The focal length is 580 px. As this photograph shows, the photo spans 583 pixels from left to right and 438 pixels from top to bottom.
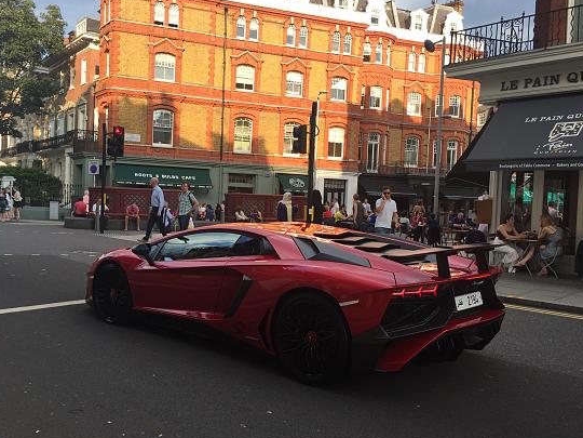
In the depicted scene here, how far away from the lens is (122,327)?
628cm

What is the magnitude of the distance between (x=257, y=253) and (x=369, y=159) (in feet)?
132

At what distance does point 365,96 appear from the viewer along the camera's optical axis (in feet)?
145

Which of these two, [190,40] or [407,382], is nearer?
[407,382]

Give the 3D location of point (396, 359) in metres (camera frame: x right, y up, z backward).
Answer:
(0.77, -1.03, -4.24)

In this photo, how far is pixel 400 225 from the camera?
24.8 meters

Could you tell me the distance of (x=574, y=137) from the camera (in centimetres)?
1151

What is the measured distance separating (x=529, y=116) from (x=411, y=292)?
10.00m

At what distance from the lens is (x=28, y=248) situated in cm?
1403

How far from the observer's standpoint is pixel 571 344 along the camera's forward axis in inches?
258

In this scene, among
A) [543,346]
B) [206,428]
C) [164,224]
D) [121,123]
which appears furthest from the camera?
[121,123]

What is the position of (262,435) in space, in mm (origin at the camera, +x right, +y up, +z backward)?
(-179, -1352, -3642)

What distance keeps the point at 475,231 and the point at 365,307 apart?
344 inches

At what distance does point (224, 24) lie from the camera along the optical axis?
126ft

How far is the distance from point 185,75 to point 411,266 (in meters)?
35.2

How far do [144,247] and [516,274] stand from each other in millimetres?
9222

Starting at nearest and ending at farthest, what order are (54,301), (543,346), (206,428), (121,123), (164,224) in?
(206,428), (543,346), (54,301), (164,224), (121,123)

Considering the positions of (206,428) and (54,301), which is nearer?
(206,428)

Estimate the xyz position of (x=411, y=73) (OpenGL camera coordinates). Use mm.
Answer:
(9568, 11575, -46489)

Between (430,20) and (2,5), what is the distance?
33573 mm

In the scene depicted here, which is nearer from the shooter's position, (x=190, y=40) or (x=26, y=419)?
(x=26, y=419)

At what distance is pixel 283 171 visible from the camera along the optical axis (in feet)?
133

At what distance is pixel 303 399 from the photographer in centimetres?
428
